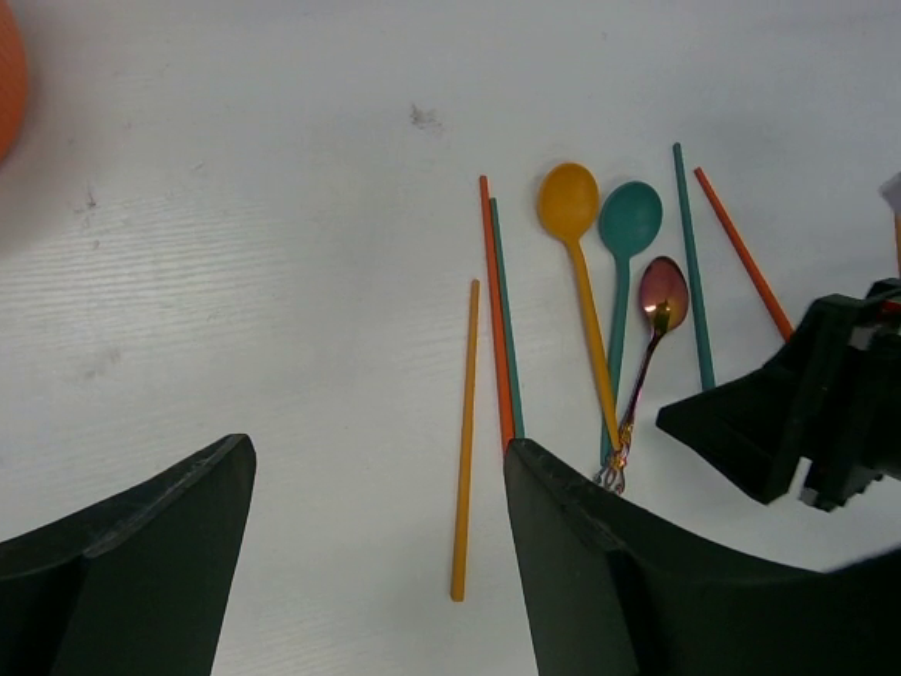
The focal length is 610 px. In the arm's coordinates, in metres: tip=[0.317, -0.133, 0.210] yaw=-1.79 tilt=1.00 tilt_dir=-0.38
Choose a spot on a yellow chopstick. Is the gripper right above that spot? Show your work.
Yellow chopstick: pixel (466, 448)
Where the gripper would land: (308, 442)
Gap right in the image ≈ 0.092 m
Gap up in the image ≈ -0.003 m
Image right, in the arm's axes = (cos(yaw), sin(yaw)) = (cos(-1.79), sin(-1.79)) = (-0.217, -0.976)
Image up, in the arm's axes = (-sin(yaw), cos(yaw)) = (0.976, -0.217)
Move = gap right * image right + gap up * image up = 0.092 * (-0.217, -0.976) + (-0.003) * (0.976, -0.217) = (-0.023, -0.089) m
New position = tip + move = (0.317, -0.133) + (-0.023, -0.089) = (0.294, -0.222) m
Length of the move = sqrt((-0.023)^2 + (-0.089)^2) = 0.092 m
Lined up (within 0.02 m)? 0.092 >= 0.02, so no
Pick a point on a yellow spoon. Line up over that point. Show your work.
Yellow spoon: pixel (568, 202)
Where the gripper would land: (308, 442)
Gap right in the image ≈ 0.150 m
Gap up in the image ≈ 0.144 m
Image right, in the arm's axes = (cos(yaw), sin(yaw)) = (cos(-1.79), sin(-1.79)) = (-0.217, -0.976)
Image up, in the arm's axes = (-sin(yaw), cos(yaw)) = (0.976, -0.217)
Move = gap right * image right + gap up * image up = 0.150 * (-0.217, -0.976) + 0.144 * (0.976, -0.217) = (0.108, -0.178) m
New position = tip + move = (0.317, -0.133) + (0.108, -0.178) = (0.425, -0.311) m
Length of the move = sqrt(0.108^2 + (-0.178)^2) = 0.208 m
Lined up to begin with (within 0.02 m)? 0.208 >= 0.02, so no
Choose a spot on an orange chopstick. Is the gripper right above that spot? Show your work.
Orange chopstick: pixel (494, 309)
Where the gripper would land: (308, 442)
Gap right in the image ≈ 0.107 m
Gap up in the image ≈ 0.079 m
Image right, in the arm's axes = (cos(yaw), sin(yaw)) = (cos(-1.79), sin(-1.79)) = (-0.217, -0.976)
Image up, in the arm's axes = (-sin(yaw), cos(yaw)) = (0.976, -0.217)
Move = gap right * image right + gap up * image up = 0.107 * (-0.217, -0.976) + 0.079 * (0.976, -0.217) = (0.054, -0.122) m
New position = tip + move = (0.317, -0.133) + (0.054, -0.122) = (0.371, -0.255) m
Length of the move = sqrt(0.054^2 + (-0.122)^2) = 0.133 m
Lined up (within 0.02 m)? 0.133 >= 0.02, so no
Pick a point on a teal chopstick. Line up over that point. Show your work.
Teal chopstick: pixel (509, 341)
Where the gripper would land: (308, 442)
Gap right in the image ≈ 0.118 m
Gap up in the image ≈ 0.060 m
Image right, in the arm's axes = (cos(yaw), sin(yaw)) = (cos(-1.79), sin(-1.79)) = (-0.217, -0.976)
Image up, in the arm's axes = (-sin(yaw), cos(yaw)) = (0.976, -0.217)
Move = gap right * image right + gap up * image up = 0.118 * (-0.217, -0.976) + 0.060 * (0.976, -0.217) = (0.033, -0.128) m
New position = tip + move = (0.317, -0.133) + (0.033, -0.128) = (0.350, -0.261) m
Length of the move = sqrt(0.033^2 + (-0.128)^2) = 0.132 m
Lined up to begin with (within 0.02 m)? 0.132 >= 0.02, so no
